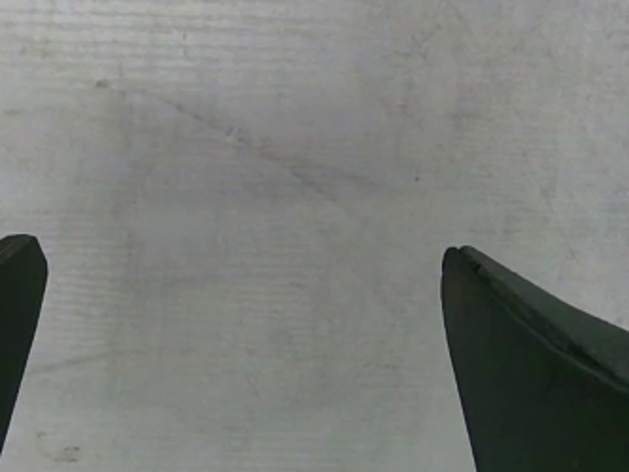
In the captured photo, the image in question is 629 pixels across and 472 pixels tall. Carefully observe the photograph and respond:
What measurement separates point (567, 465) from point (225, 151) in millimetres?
180

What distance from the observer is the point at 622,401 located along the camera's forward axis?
7.8 centimetres

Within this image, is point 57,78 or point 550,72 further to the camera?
point 550,72

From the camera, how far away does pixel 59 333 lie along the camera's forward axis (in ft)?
0.836

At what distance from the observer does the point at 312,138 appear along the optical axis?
0.843 ft

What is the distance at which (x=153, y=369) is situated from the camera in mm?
264

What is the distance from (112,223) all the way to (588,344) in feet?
0.610

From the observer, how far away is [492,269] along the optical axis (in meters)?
0.128

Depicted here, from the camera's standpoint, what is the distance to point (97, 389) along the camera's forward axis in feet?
0.859

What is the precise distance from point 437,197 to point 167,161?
9.7cm

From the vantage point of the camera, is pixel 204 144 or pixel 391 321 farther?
pixel 391 321

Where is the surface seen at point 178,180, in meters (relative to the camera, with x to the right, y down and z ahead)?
(-0.047, -0.019, 0.251)

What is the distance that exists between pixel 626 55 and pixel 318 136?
117 mm

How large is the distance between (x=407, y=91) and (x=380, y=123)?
0.015m

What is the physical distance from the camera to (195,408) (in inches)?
10.64

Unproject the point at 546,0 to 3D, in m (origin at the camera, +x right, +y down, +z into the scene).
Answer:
(0.082, -0.083, 0.263)

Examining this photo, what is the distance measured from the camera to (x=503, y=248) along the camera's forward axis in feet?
0.917

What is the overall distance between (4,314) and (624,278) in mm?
237

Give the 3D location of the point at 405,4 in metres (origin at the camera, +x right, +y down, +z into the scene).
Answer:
(0.031, -0.080, 0.253)

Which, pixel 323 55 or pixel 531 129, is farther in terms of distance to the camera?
pixel 531 129

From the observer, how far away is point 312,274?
268 millimetres
